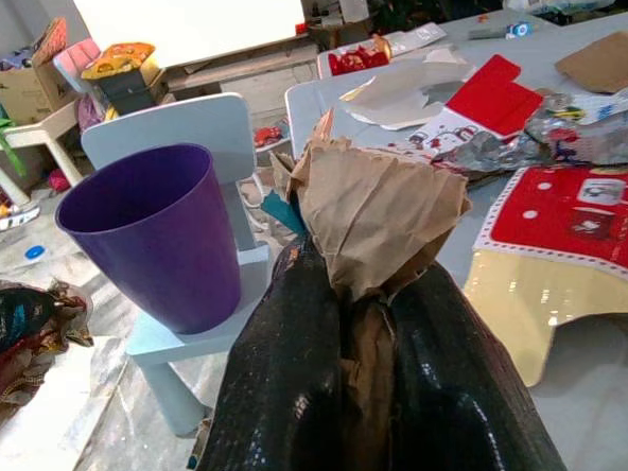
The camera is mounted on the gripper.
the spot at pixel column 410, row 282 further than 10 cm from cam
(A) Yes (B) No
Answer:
(B) No
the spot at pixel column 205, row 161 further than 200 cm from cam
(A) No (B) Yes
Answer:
(A) No
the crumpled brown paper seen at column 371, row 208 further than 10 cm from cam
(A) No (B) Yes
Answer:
(A) No
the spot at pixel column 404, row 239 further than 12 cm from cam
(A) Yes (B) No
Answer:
(B) No
